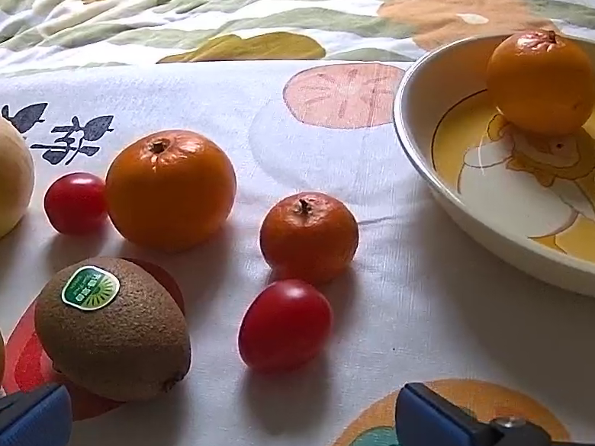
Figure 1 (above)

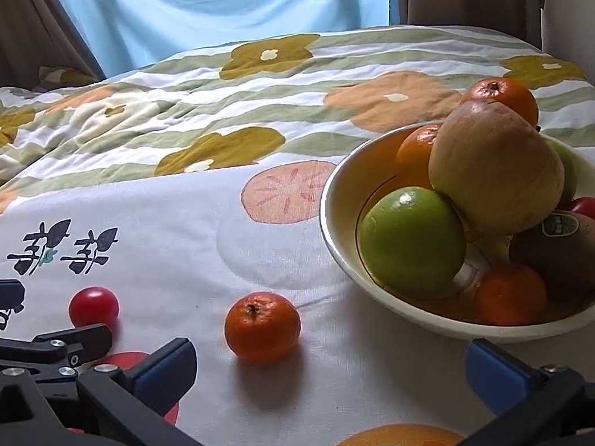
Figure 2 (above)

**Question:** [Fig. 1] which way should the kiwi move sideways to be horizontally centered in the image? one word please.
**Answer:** Right.

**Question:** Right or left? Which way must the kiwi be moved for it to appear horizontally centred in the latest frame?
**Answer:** Left.

